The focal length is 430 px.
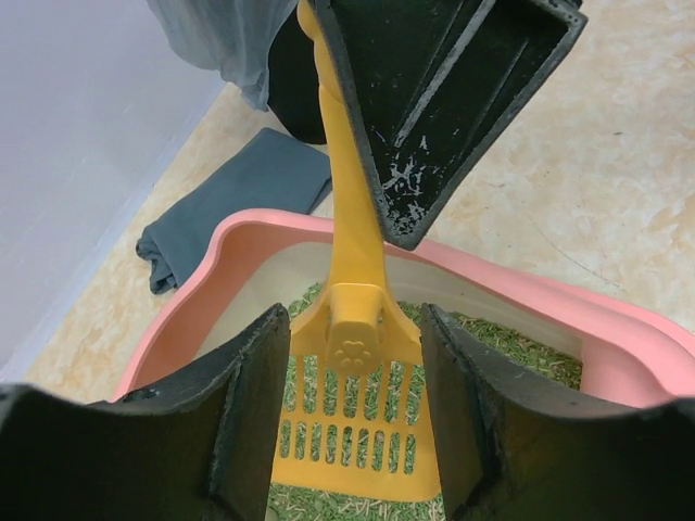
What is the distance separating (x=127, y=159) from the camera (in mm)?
658

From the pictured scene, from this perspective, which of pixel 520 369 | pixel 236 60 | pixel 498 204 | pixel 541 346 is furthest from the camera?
pixel 236 60

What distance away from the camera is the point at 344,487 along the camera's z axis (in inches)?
8.78

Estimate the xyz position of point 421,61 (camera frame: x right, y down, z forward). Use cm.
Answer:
(1.9, -5.4, 11.4)

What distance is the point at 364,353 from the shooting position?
0.155m

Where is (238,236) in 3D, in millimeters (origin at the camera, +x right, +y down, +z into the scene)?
(-85, -18, 313)

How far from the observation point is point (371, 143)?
0.126m

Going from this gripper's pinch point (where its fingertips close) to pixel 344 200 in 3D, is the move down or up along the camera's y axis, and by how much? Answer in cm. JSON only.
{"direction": "up", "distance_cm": 4.0}

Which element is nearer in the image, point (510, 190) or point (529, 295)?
point (529, 295)

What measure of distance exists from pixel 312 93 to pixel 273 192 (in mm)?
124

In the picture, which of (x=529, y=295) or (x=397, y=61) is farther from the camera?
(x=529, y=295)

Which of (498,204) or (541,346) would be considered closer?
(541,346)

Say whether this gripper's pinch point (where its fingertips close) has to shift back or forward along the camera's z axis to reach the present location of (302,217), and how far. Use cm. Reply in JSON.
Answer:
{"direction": "forward", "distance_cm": 15.9}

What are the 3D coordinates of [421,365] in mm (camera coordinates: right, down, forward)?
(28, 42, 173)

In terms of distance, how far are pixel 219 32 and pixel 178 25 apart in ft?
0.144

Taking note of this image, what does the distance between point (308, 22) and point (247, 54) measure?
14.36 inches

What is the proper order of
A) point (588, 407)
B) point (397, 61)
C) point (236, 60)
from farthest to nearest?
point (236, 60) → point (397, 61) → point (588, 407)

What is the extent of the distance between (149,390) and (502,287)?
0.211 m

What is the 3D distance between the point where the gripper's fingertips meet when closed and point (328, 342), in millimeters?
16

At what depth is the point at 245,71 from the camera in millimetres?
462

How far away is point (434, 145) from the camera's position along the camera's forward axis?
5.00 inches

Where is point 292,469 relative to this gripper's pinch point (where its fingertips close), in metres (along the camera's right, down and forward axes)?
(-0.033, 0.091, 0.074)

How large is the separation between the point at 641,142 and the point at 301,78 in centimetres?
35.2

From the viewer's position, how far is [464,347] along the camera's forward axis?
0.102 meters

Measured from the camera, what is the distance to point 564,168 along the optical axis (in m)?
0.410

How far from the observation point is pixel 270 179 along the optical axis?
52.5cm

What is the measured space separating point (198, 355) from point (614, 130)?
17.37 inches
